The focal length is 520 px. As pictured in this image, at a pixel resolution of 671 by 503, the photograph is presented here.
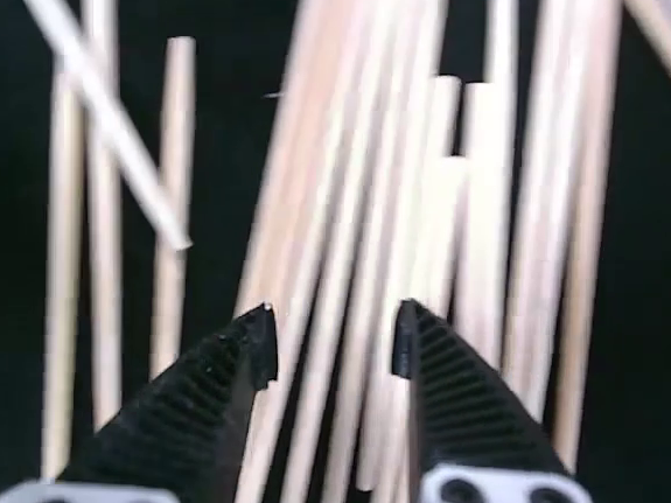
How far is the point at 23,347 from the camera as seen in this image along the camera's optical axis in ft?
0.459

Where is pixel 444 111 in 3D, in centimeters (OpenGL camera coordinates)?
(2.9, 3.7, -14.1)

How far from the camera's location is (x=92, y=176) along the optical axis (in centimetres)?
13.5

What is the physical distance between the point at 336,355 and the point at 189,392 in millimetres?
54

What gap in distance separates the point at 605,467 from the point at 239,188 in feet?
0.449

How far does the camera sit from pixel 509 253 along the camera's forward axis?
0.487 feet

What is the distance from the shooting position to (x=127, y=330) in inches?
5.57

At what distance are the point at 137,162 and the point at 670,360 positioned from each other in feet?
0.531

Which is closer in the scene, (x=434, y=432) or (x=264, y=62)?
(x=434, y=432)

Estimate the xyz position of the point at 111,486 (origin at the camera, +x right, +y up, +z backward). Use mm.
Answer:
(-34, -35, -79)

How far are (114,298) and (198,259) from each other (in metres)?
0.024

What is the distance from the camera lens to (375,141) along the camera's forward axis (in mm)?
141

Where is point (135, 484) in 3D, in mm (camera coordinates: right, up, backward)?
(-31, -36, -80)

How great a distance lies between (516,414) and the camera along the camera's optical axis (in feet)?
0.318

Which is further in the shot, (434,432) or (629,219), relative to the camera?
(629,219)

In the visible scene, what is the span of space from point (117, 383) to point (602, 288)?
13.9cm

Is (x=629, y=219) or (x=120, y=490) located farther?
(x=629, y=219)

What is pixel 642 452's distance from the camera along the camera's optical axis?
0.525 ft

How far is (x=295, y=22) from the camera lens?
0.442ft

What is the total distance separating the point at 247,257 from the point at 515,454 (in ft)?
0.273

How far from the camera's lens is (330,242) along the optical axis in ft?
0.471
